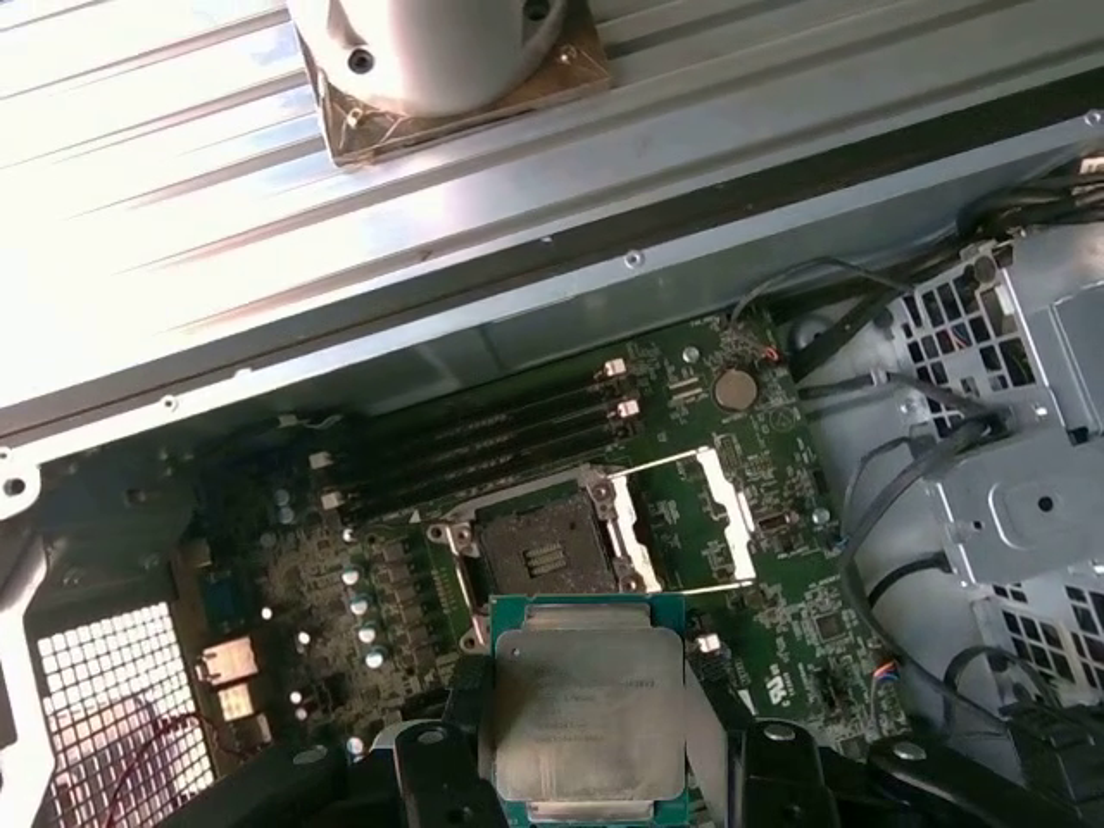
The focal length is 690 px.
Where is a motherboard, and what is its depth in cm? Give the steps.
Pixel: (646, 464)
Edge pixels: (258, 664), (838, 523)
Size in pixels = √((838 - 258)² + (664 - 523)²) = 597 px
Actual size ≈ 28.2 cm
Distance = focal length × actual size / size in pixels = 690 × 28.2 / 597 = 32.6 cm
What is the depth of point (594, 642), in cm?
15.6
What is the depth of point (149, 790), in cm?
25.3
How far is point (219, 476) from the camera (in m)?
0.340
